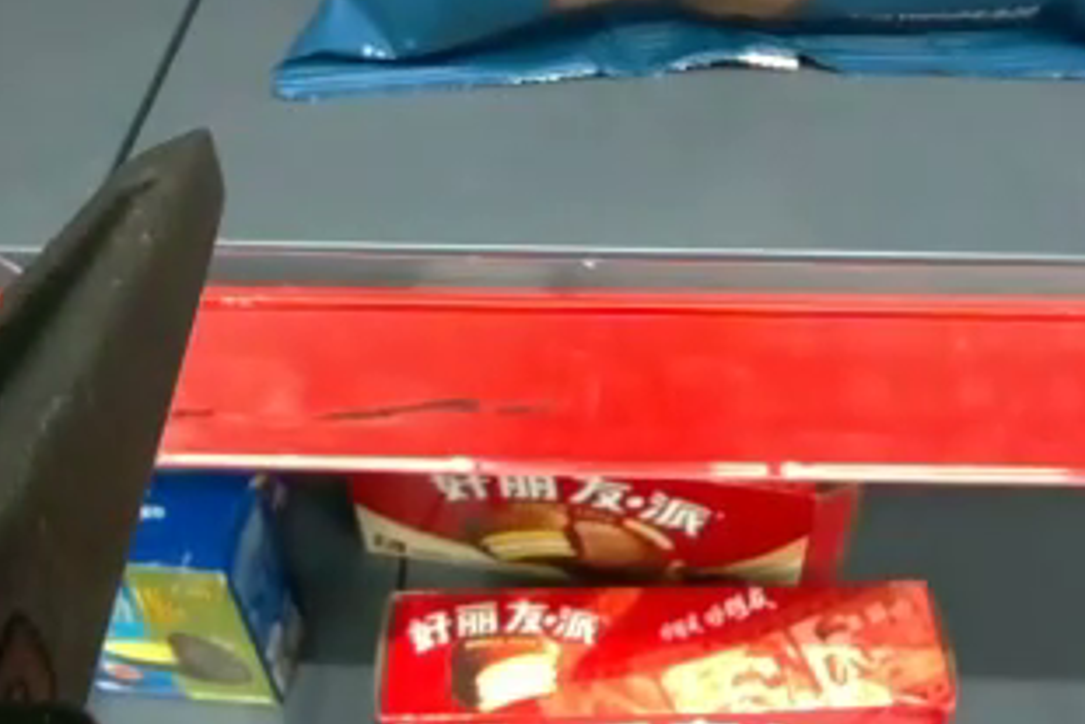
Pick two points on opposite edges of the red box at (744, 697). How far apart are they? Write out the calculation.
Physical span ≈ 23.8 cm
Edges: (379, 705), (953, 693)
Span in pixels = √((953 - 379)² + (705 - 693)²) = 574 px
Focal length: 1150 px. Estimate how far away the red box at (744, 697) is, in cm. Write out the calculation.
Depth = focal length × physical span / span in pixels = 1150 × 23.8 / 574 = 47.7 cm
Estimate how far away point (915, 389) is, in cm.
24.1
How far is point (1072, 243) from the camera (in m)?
0.243
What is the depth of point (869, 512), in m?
0.598
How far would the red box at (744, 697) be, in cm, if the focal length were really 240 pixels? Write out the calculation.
Depth = focal length × physical span / span in pixels = 240 × 23.8 / 574 = 10.0 cm
